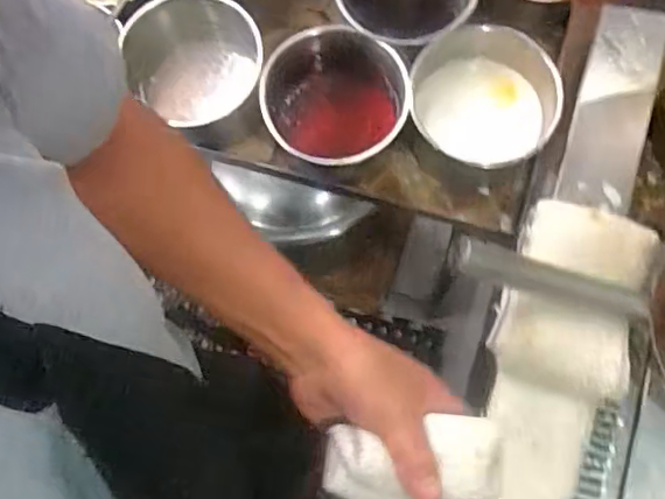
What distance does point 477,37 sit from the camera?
0.703 meters

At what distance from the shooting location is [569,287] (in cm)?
61.1

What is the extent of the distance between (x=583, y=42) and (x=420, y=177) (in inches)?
9.15

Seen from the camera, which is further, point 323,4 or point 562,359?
point 323,4

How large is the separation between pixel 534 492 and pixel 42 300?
20.44 inches

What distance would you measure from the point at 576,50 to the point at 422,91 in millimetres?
184

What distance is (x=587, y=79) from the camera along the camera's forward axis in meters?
0.743

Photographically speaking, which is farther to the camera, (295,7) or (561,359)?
(295,7)

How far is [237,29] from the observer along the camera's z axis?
75.5 cm

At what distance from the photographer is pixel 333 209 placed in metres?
1.022

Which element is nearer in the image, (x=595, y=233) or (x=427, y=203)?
(x=595, y=233)

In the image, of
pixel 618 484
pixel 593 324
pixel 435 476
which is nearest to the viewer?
pixel 435 476

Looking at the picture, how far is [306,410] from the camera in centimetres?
45.6

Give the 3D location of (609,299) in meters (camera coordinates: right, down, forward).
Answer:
(0.254, 0.045, 0.624)

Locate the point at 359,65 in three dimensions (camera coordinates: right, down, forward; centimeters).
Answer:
(3.0, -20.0, 74.2)

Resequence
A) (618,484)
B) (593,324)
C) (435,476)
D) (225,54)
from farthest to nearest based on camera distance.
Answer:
(225,54) → (618,484) → (593,324) → (435,476)

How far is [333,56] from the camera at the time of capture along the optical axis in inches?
28.53

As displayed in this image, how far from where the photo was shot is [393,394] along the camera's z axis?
1.436ft

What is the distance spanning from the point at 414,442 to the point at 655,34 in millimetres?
518

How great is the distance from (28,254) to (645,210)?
25.70 inches

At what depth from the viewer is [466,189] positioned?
76.2 cm

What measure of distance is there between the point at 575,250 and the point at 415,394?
0.848 ft

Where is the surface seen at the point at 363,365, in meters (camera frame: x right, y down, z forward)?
(0.020, 0.075, 0.439)
